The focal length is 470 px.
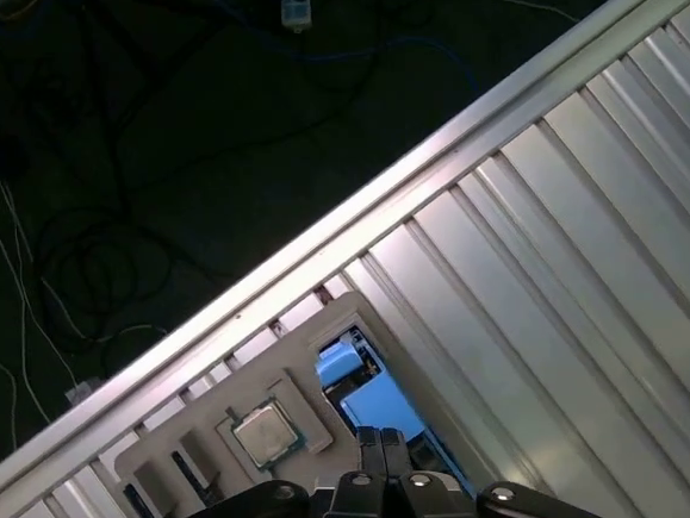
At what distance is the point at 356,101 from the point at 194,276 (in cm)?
59.6

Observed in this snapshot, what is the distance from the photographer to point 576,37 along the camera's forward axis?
34.1 centimetres

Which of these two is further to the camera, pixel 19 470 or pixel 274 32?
pixel 274 32

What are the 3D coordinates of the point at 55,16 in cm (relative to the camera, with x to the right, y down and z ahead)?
(-73.8, -62.0, 120.4)

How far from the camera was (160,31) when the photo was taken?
3.923 ft

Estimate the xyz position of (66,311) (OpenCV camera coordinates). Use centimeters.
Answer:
(-69.9, 13.2, 117.2)

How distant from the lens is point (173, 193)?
1.18m

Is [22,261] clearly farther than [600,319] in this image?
Yes

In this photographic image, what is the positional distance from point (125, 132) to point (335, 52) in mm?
566

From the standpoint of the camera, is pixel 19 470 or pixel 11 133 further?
pixel 11 133

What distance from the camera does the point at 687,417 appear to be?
1.066 feet

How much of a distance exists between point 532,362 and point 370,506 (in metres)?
0.27

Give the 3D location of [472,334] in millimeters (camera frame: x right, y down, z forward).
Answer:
(90, 53, 331)

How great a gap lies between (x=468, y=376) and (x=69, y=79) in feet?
4.23

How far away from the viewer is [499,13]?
3.972 feet

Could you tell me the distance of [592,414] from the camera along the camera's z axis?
0.33 metres

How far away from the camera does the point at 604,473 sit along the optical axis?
1.061ft

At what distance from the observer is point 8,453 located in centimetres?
115.8

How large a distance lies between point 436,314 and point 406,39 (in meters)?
1.06

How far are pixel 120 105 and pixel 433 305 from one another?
1.14 metres

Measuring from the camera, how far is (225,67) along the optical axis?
1194 millimetres
